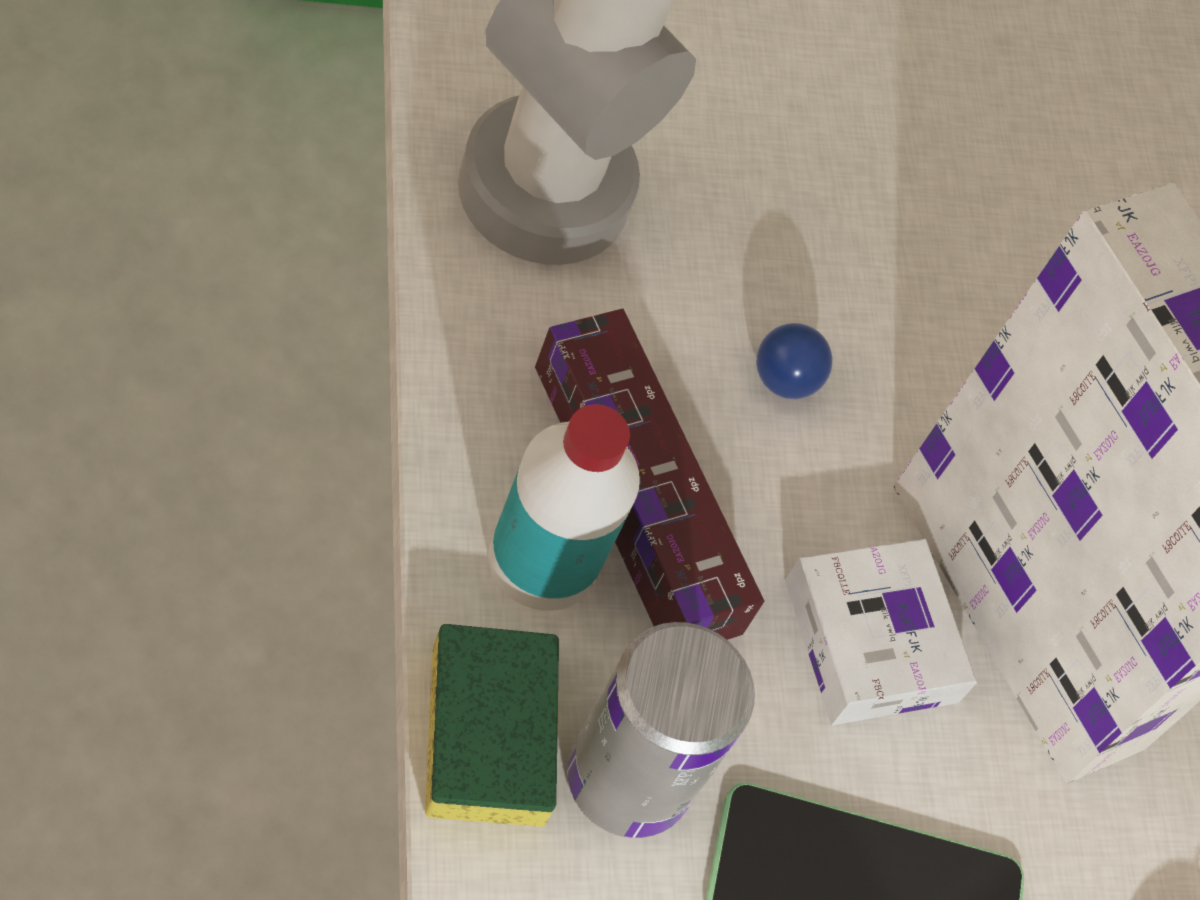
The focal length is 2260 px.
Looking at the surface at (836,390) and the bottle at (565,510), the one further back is the surface at (836,390).
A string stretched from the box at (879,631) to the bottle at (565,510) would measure 19.7 centimetres.
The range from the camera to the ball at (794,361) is 124.3 centimetres.
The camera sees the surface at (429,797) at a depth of 109.8 centimetres.
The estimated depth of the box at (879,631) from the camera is 118.2 centimetres.
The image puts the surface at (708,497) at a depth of 118.3 centimetres.
